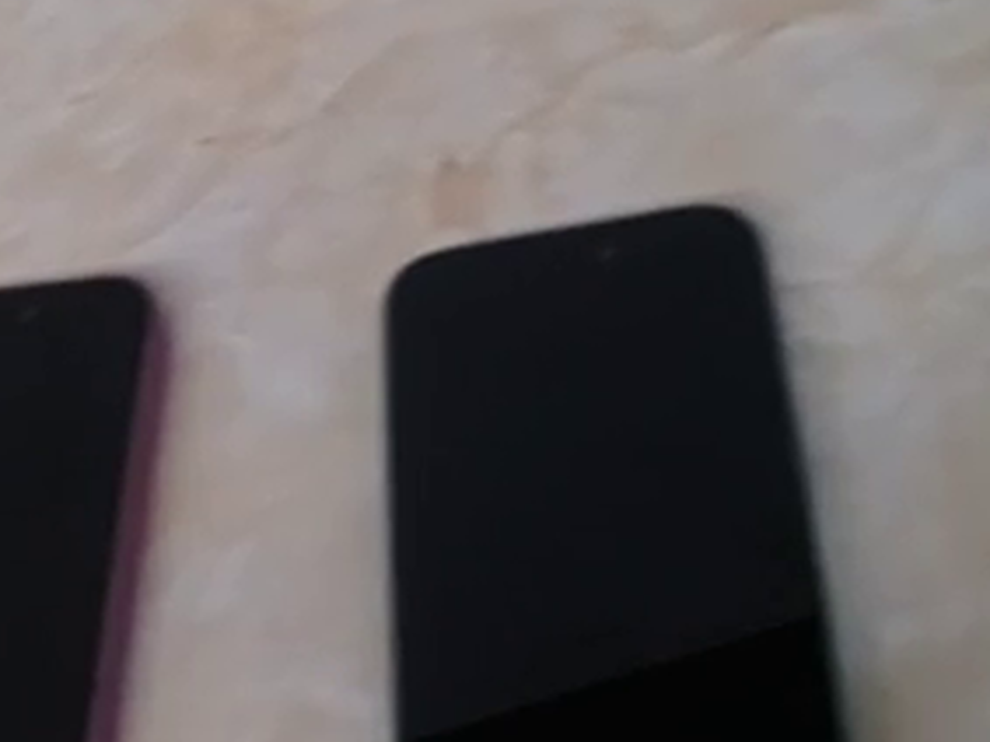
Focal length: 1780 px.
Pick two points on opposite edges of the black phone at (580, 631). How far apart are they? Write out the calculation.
Real span ≈ 6.9 cm
Endpoints: (396, 651), (824, 606)
Span in pixels = √((824 - 396)² + (651 - 606)²) = 430 px
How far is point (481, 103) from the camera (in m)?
0.369
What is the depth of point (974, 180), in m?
0.322
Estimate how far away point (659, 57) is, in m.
0.363
